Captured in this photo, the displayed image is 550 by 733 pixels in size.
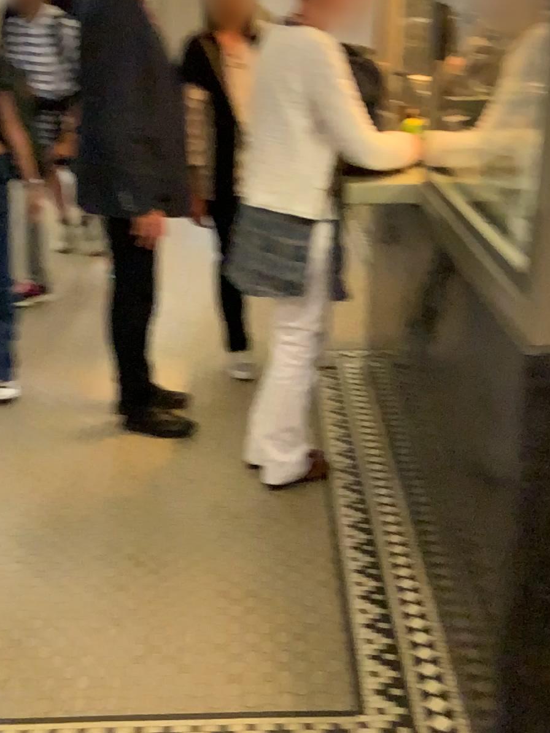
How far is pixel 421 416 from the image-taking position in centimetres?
257

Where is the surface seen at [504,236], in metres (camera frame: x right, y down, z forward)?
(0.46, -0.26, 1.99)

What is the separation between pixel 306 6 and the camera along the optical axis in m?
2.68

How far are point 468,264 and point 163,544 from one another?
1348 millimetres

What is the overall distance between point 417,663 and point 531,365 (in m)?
0.96

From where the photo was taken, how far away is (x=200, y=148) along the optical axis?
12.2ft

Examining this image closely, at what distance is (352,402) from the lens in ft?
12.5

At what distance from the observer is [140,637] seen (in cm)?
244

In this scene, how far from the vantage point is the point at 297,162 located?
2733 millimetres

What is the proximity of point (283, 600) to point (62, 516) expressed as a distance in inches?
32.3

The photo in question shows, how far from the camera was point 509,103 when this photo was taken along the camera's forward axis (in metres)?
2.71

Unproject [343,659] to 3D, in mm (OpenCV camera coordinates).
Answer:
(166, 710, 2330)

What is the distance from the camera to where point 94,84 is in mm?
3173

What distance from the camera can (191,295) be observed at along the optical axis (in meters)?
4.74

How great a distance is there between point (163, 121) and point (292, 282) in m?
0.80

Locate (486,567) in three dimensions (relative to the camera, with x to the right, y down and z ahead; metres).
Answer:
(0.41, 0.39, 1.87)
